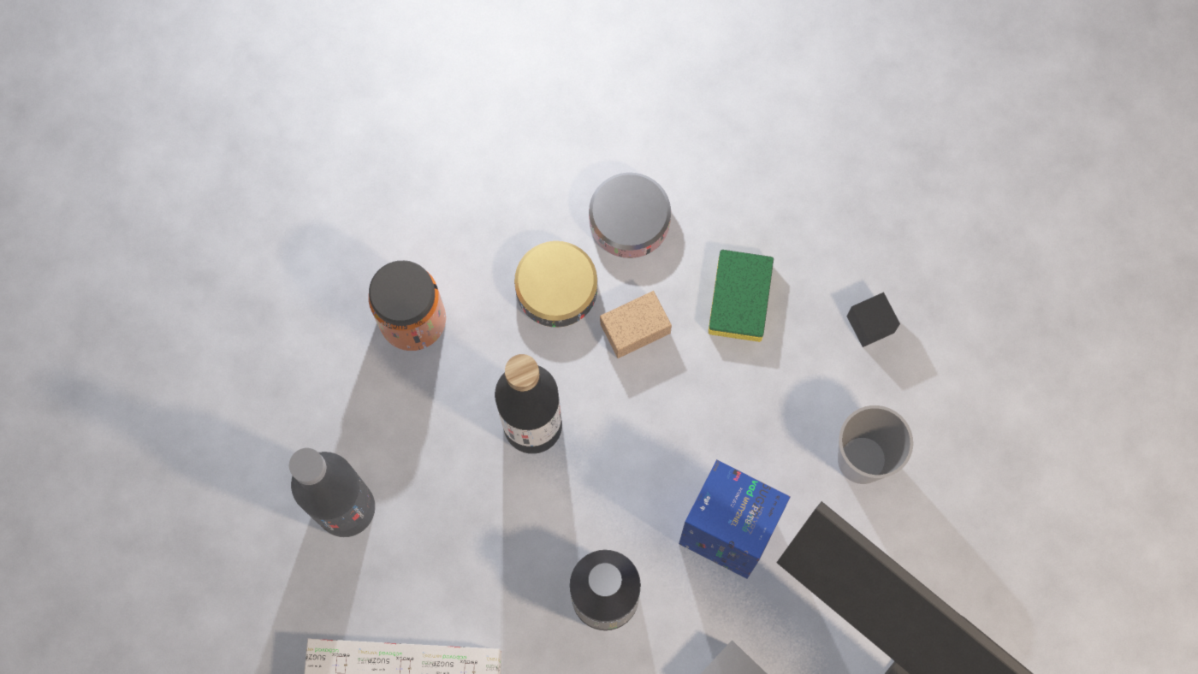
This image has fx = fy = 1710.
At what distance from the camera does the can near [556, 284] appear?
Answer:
Roughly 1.74 metres
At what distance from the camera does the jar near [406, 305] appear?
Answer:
Roughly 1.66 metres
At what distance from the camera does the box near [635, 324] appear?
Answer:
Roughly 1.73 metres
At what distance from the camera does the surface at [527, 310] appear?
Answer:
Roughly 1.73 metres
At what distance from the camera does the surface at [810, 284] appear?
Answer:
Roughly 1.77 metres
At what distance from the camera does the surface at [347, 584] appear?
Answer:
Roughly 1.69 metres
